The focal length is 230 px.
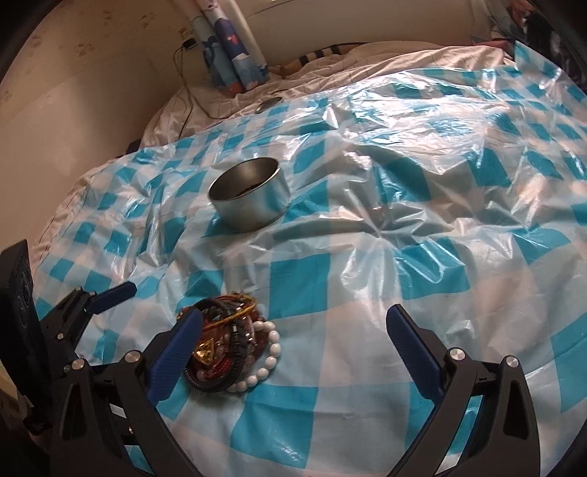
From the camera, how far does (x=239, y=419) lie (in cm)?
11.8

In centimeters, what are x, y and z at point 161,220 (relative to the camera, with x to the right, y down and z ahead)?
(-23.4, -4.6, 34.4)

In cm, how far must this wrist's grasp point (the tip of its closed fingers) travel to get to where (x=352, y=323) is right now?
4.1

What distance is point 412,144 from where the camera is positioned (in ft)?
0.763

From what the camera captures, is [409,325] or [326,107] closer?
[409,325]

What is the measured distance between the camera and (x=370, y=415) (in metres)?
0.091

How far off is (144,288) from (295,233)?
217mm

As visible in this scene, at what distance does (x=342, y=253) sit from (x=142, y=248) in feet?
1.173

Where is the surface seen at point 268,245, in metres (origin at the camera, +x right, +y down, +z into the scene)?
(-0.027, -0.001, 0.225)

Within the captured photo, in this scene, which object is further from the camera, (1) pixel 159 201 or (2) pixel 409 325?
(1) pixel 159 201

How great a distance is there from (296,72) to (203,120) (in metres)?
0.428

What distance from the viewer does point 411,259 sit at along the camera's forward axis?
0.518 ft

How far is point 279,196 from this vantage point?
0.843 ft

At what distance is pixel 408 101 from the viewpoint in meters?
0.341

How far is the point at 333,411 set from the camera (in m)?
0.101

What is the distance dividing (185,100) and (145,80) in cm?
47.7

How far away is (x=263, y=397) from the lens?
0.127 metres

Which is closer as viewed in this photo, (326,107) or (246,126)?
(326,107)

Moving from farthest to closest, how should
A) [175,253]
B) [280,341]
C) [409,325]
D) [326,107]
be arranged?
[326,107], [175,253], [280,341], [409,325]

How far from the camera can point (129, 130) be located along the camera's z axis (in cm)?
73.9

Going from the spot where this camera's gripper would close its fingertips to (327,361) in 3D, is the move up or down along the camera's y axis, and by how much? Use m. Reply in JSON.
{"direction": "down", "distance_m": 0.036}

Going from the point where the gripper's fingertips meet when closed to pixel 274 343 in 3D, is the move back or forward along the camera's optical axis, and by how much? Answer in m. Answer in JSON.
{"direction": "forward", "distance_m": 0.026}

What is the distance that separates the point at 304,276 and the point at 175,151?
674mm

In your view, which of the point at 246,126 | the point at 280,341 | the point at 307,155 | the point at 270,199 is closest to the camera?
the point at 280,341

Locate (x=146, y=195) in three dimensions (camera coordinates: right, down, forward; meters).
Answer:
(-0.382, -0.132, 0.482)

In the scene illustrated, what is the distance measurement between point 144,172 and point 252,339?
0.607m

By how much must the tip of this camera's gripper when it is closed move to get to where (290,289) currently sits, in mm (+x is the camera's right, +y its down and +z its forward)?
(-5, -1, 59)
